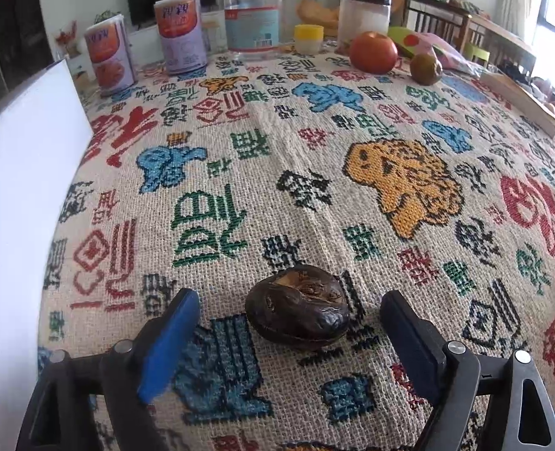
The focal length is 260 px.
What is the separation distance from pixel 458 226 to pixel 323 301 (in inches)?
4.54

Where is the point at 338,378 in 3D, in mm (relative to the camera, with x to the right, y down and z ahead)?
(26, 66, 96)

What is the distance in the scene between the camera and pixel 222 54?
14.15 inches

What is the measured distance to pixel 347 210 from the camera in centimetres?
15.1

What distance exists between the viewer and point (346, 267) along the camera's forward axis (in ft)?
0.415

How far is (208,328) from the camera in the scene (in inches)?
4.40

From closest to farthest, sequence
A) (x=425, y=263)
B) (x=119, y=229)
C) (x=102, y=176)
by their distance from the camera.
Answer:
1. (x=425, y=263)
2. (x=119, y=229)
3. (x=102, y=176)

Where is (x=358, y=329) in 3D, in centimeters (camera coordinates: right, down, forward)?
(3.7, 4.8, 10.9)

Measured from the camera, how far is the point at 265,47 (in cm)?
30.8

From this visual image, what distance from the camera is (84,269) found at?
0.130 meters

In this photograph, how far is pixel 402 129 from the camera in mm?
207

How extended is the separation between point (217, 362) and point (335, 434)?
6.0cm

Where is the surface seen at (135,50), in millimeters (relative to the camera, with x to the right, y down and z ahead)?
(-1414, -1697, 1836)

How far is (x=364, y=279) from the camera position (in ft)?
0.406

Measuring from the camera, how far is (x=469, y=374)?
50mm

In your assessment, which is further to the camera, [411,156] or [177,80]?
[177,80]

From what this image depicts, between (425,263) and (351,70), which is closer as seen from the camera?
(425,263)

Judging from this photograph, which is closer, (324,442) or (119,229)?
(324,442)

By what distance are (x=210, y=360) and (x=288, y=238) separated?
0.246 ft

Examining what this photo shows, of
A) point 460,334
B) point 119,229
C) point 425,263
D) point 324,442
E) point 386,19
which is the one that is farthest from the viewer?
point 386,19

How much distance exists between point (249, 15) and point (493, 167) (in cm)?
34.4

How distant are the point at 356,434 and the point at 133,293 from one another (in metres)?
0.128

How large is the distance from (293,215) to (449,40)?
2.181m
